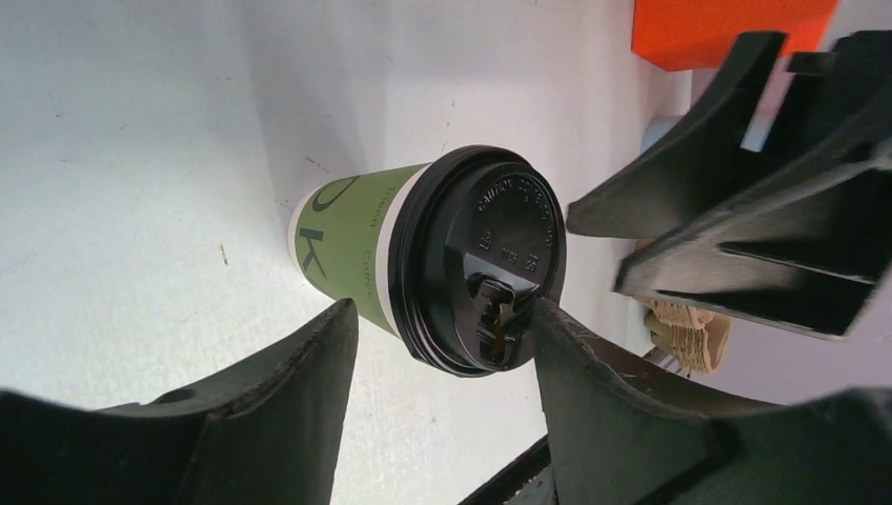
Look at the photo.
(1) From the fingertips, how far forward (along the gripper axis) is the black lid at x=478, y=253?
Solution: Looks like 1.8 cm.
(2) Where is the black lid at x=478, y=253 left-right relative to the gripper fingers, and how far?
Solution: Something like 1.2 cm to the right.
